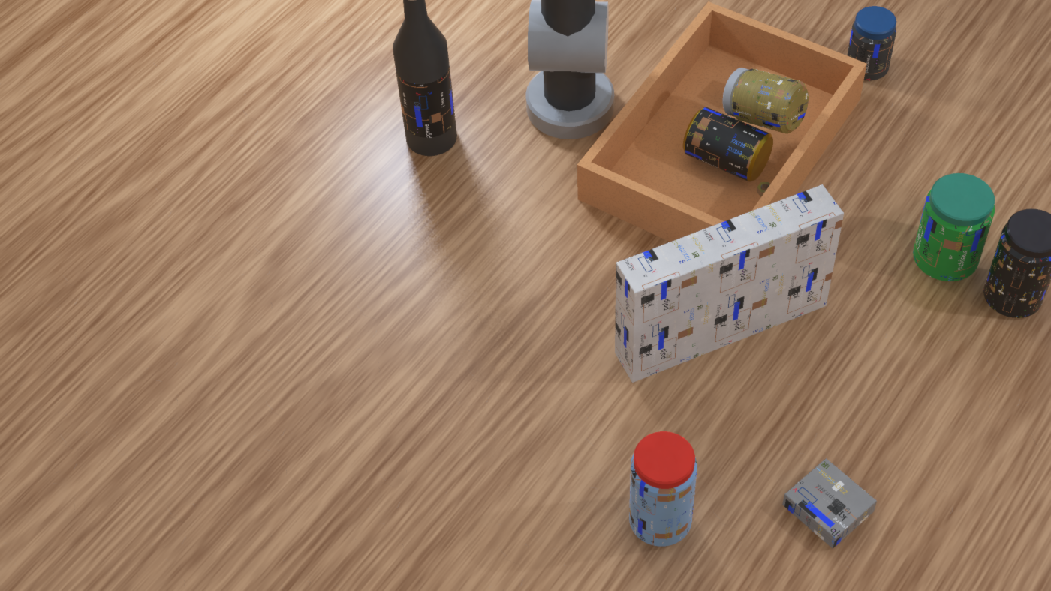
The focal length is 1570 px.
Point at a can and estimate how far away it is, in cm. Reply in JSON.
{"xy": [727, 144], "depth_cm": 220.1}
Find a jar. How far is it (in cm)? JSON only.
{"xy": [1021, 265], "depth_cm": 199.7}
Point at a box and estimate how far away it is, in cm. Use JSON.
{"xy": [725, 282], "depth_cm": 196.0}
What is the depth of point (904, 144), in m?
2.279
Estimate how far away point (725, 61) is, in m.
2.388
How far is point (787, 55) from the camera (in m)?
2.333
